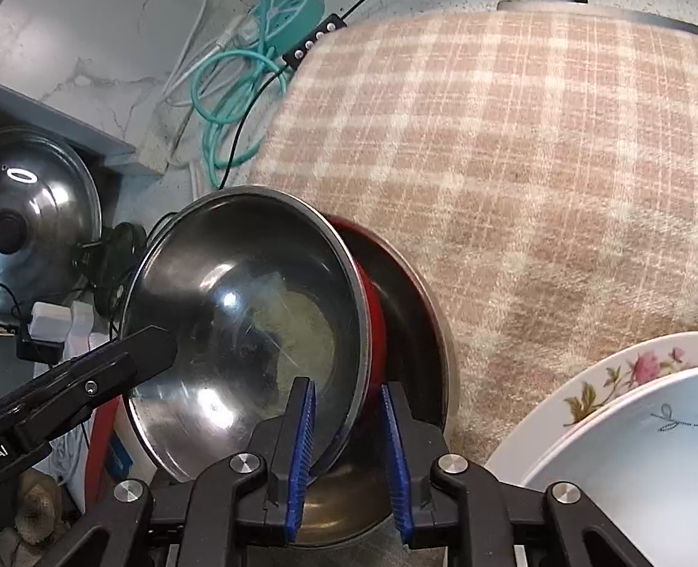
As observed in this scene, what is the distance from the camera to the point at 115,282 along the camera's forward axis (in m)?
0.423

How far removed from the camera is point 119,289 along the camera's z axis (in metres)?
0.411

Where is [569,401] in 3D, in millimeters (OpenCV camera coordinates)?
(88, 46, 127)

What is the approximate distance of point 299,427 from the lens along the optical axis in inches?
3.62

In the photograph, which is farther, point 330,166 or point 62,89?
point 62,89

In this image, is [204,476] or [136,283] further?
[136,283]

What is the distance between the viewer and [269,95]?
1.187 feet

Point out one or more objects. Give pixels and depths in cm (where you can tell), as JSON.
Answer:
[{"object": "larger steel bowl", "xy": [420, 337], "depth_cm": 12.2}, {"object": "flowered plate", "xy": [618, 374], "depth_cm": 11.9}, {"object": "pot lid", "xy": [13, 226]}]

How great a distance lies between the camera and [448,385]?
4.54 inches

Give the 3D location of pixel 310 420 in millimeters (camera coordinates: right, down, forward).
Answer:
(-11, 38, 101)

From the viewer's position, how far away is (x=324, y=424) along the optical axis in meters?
0.135

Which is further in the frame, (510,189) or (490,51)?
(490,51)

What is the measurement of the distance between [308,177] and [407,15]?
0.203 m

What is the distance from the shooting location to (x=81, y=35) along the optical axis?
0.291 meters

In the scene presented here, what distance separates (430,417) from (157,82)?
1.645ft

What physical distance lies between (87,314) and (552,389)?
0.501m

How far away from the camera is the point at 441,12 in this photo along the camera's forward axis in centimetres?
27.4

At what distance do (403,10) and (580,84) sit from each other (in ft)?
0.691
